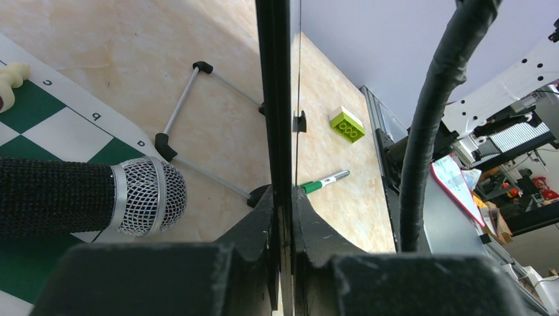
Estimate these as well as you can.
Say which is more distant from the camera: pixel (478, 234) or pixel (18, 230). Pixel (478, 234).
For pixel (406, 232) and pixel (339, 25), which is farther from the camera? Pixel (339, 25).
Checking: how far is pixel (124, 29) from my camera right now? 0.289 m.
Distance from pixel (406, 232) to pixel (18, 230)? 0.171 m.
